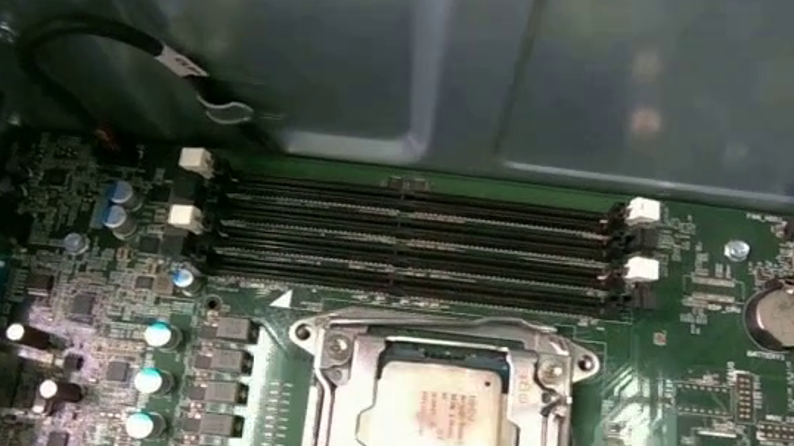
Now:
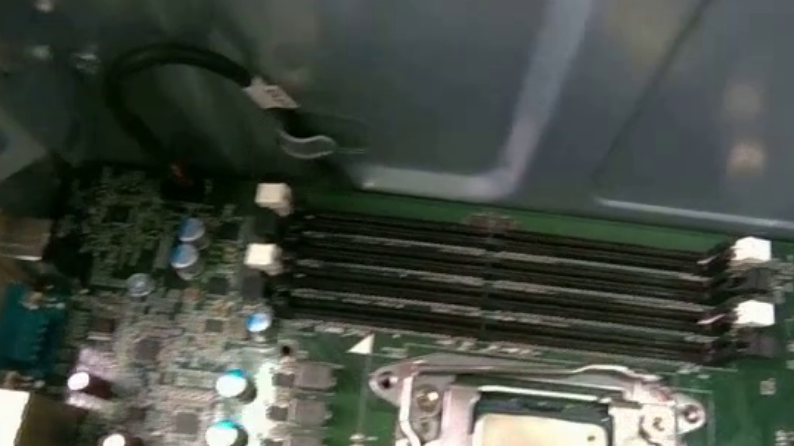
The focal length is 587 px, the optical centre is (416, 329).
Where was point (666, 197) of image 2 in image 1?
[566, 159]
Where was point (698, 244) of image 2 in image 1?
[601, 205]
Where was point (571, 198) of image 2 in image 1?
[480, 161]
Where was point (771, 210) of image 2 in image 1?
[666, 172]
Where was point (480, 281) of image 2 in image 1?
[393, 239]
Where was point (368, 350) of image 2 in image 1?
[287, 304]
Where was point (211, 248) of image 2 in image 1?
[143, 210]
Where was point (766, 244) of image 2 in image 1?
[656, 204]
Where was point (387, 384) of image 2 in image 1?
[304, 335]
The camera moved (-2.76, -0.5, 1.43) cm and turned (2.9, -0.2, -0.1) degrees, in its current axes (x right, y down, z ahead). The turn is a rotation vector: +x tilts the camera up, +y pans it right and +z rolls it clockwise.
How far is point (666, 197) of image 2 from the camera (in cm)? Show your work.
In image 1: (566, 159)
Lens distortion: small
Corrected for the turn = (566, 159) rotated by (-2.9, 0.2, 0.1) degrees = (566, 191)
Parallax in x = 566 - 666 = -100 px
Pixels from centre = 566 - 416 = 150 px
Depth = (focal length * move right - pixels from centre * move ahead) / parallax = (587 * (-2.76) - 150 * 1.43) / (-100) = (-1620.12 - 214.5) / (-100) = -1834.62 / (-100) = 18.3 cm
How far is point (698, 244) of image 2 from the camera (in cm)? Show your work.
In image 1: (601, 205)
Lens distortion: small
Corrected for the turn = (601, 205) rotated by (-2.9, 0.2, 0.1) degrees = (602, 236)
Parallax in x = 602 - 698 = -96 px
Pixels from centre = 602 - 416 = 186 px
Depth = (focal length * move right - pixels from centre * move ahead) / parallax = (587 * (-2.76) - 186 * 1.43) / (-96) = (-1620.12 - 265.98) / (-96) = -1886.1 / (-96) = 19.6 cm
